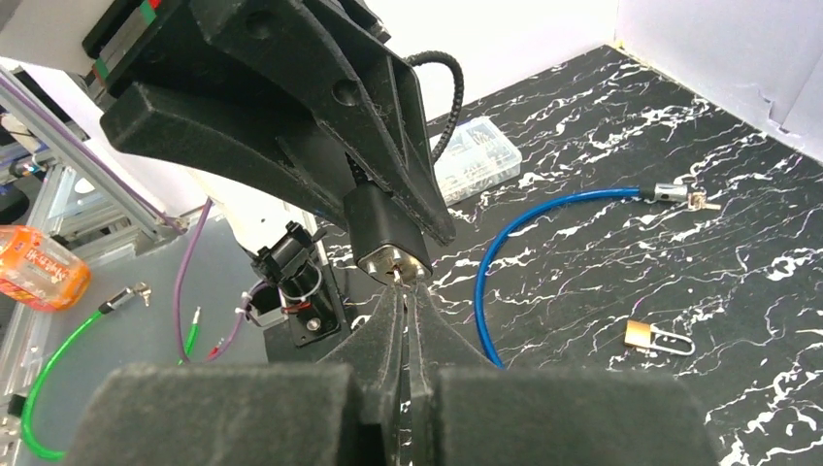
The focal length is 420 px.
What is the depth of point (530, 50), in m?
0.870
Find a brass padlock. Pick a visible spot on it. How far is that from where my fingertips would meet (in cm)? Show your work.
Where the fingertips would meet: pixel (406, 291), depth ≈ 14.9 cm
Brass padlock: pixel (641, 332), depth ≈ 49.2 cm
Forward = object depth - fingertip depth = 49.2 - 14.9 = 34.3 cm
Right of the fingertips ≈ 27.3 cm
Down from the fingertips ≈ 9.3 cm
Straight-line distance = √(forward² + right² + down²) = √(34.3² + 27.3² + 9.3²) = 44.8 cm
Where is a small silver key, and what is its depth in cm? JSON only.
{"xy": [141, 288], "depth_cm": 73.6}
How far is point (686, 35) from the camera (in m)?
0.735
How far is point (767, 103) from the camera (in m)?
0.651
